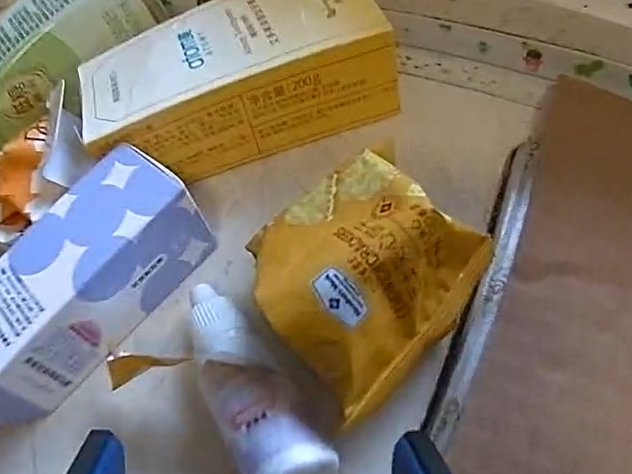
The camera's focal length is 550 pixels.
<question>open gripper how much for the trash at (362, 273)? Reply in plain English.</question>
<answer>For the trash at (362, 273), the width is 0.049 m.</answer>
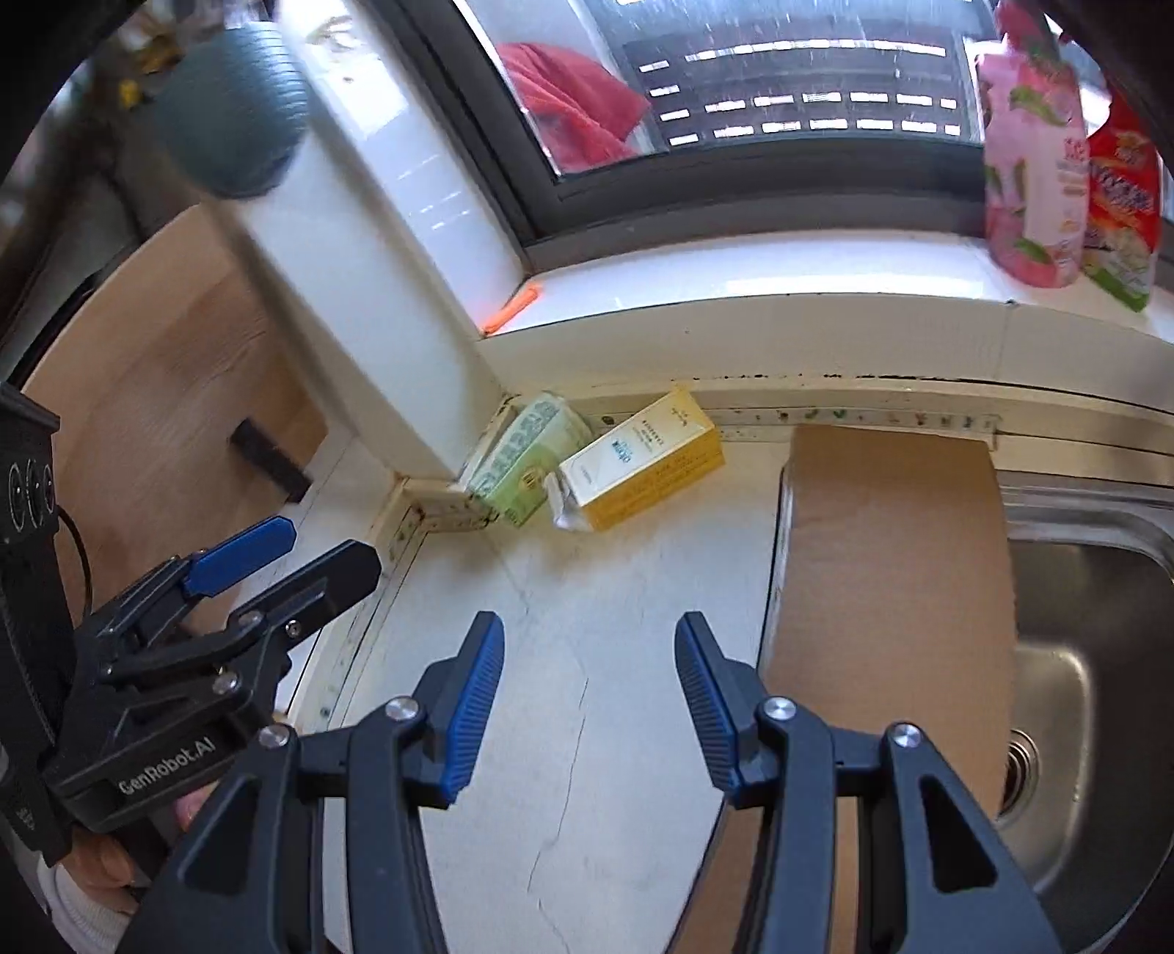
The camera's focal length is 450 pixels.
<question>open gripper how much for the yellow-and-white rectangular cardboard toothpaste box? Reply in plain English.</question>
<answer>For the yellow-and-white rectangular cardboard toothpaste box, the width is 0.062 m.</answer>
